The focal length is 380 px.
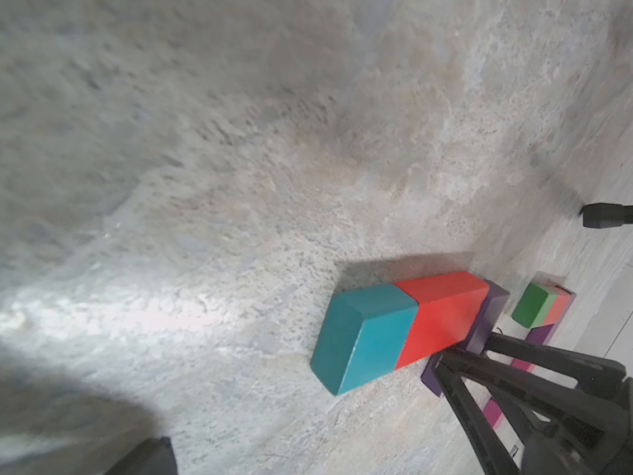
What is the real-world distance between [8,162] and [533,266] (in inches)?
11.02

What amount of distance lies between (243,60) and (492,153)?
0.112 metres

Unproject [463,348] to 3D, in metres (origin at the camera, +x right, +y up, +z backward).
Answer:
(0.075, -0.053, -0.182)

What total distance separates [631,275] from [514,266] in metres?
0.609

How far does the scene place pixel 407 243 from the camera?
135 millimetres

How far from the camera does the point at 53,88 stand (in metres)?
0.058

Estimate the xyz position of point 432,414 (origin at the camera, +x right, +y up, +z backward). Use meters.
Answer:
(0.080, -0.113, -0.248)

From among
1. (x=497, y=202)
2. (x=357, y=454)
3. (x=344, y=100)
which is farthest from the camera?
(x=357, y=454)

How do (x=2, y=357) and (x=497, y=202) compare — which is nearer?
(x=2, y=357)

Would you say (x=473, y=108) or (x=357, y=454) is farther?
(x=357, y=454)

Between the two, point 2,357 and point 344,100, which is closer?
point 2,357

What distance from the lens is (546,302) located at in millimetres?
262

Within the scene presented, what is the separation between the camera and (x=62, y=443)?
84mm

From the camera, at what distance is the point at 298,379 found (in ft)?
0.421

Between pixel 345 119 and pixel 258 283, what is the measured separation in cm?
4.5

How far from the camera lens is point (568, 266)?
12.67 inches

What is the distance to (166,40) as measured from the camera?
0.063m

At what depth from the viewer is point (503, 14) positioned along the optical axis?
11.2 centimetres

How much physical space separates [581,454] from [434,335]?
0.089 m

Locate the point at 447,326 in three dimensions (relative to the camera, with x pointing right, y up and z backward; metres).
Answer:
(0.056, -0.035, -0.153)

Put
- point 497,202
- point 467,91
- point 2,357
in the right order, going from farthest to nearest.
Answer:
point 497,202
point 467,91
point 2,357

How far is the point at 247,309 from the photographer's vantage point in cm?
10.0

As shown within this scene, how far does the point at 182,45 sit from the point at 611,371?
0.218 metres
